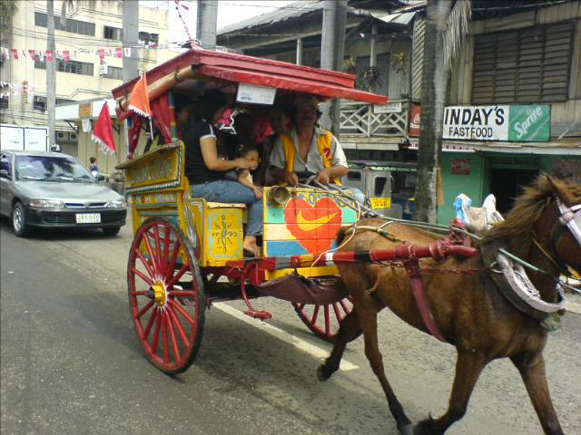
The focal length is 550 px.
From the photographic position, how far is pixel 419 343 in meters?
5.08

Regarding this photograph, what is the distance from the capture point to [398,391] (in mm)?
4000

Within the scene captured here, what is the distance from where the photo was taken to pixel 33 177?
11.2 metres

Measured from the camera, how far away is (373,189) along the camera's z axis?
1307 cm

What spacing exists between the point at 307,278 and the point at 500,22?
37.1ft

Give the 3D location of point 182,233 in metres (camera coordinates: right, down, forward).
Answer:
(-0.83, 0.12, 4.17)

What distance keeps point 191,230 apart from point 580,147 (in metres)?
9.28

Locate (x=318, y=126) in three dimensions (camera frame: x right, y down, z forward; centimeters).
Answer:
(24, -80, 481)

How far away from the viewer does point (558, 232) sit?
2.58 meters

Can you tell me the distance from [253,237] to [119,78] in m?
41.0

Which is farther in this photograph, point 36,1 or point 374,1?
point 36,1

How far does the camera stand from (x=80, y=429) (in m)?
3.44

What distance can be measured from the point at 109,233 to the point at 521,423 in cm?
934

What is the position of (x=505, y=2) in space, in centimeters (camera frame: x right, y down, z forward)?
(489, -491, 1242)

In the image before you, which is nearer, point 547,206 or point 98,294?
point 547,206

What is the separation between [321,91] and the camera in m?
4.08

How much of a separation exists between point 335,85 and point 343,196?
867mm

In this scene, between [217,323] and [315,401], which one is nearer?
[315,401]

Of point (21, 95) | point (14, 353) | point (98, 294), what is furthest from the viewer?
point (21, 95)

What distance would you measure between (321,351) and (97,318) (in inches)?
96.6

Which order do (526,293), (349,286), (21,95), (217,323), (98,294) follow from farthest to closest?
(21,95)
(98,294)
(217,323)
(349,286)
(526,293)

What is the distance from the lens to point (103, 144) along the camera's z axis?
17.2 feet

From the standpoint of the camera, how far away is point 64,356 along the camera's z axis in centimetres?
461
